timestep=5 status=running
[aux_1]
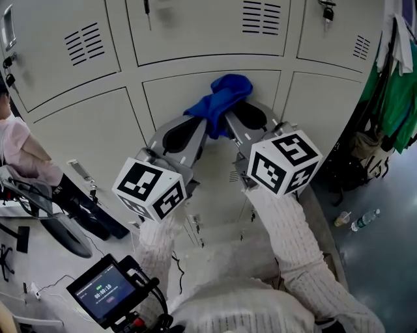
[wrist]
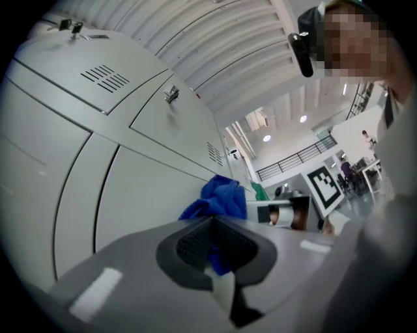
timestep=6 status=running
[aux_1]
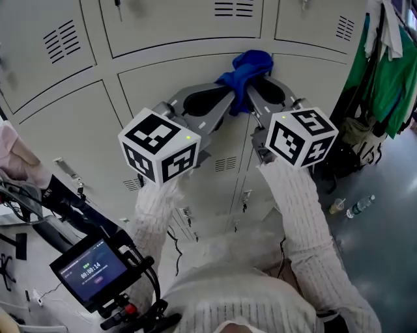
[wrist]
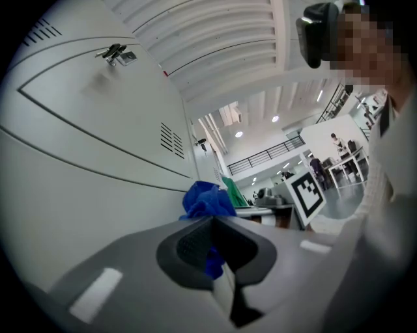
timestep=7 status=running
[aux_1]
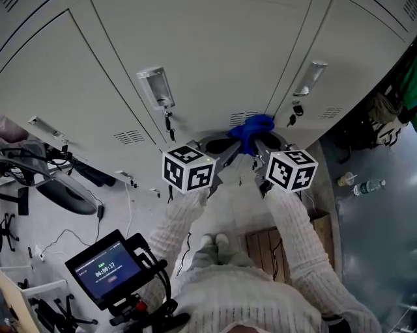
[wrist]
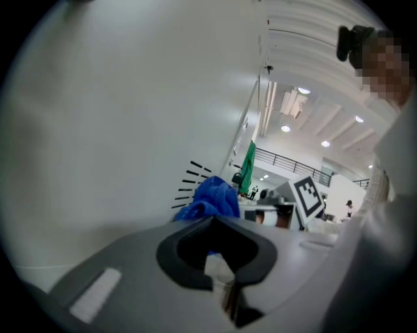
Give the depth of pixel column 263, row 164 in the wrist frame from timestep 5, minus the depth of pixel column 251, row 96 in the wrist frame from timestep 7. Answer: 18.7 feet
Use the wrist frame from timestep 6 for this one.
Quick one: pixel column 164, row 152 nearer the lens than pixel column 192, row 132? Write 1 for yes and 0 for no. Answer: 1
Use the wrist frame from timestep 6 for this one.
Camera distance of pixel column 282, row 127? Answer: 17.1 feet
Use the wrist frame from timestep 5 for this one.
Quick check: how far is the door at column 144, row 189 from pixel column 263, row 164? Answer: 22.5 feet
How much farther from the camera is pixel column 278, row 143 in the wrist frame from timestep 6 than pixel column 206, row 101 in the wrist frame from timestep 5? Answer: 13.3 feet
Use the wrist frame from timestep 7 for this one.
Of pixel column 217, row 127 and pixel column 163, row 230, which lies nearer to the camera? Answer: pixel column 163, row 230
